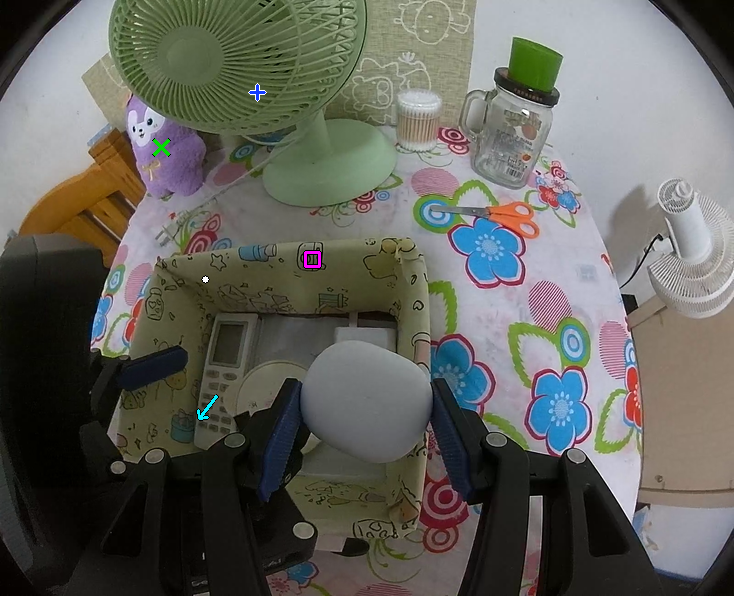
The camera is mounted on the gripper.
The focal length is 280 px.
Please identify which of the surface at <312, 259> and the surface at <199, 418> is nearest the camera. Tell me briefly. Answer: The nearer one is the surface at <312, 259>.
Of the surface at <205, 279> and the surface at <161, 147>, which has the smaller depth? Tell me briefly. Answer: The nearer one is the surface at <205, 279>.
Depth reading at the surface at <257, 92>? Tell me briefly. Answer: The depth is 5.4in.
